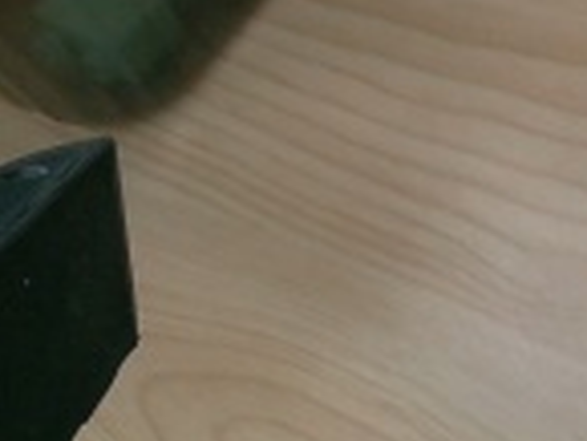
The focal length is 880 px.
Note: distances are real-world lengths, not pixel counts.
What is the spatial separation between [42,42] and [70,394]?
0.159 metres

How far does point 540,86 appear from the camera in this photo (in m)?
0.215

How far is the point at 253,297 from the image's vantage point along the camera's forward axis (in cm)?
21.3

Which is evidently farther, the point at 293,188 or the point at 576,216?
the point at 293,188

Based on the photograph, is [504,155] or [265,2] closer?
[504,155]

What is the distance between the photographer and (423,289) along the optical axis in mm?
201

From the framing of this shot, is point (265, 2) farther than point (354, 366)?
Yes

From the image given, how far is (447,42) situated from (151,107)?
0.271ft

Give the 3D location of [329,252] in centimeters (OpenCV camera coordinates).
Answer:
(1.0, 0.7, 21.2)

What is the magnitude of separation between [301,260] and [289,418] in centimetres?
3.7

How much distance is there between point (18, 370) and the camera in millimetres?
78

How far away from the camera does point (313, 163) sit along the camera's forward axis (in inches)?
8.86

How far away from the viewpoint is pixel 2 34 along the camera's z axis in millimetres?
222

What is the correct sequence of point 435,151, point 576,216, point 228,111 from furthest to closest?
point 228,111
point 435,151
point 576,216

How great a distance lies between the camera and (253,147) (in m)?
0.233

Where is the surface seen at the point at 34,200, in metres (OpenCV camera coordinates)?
(-0.022, -0.002, 0.081)

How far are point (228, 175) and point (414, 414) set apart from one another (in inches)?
3.11

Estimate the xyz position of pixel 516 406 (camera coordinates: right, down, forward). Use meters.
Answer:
(0.047, 0.039, 0.182)

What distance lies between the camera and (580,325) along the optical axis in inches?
7.28

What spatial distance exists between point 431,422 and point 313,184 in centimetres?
6.7

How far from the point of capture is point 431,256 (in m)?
0.204

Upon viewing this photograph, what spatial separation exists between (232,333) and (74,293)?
0.126 metres

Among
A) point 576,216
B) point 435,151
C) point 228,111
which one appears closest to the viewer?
point 576,216
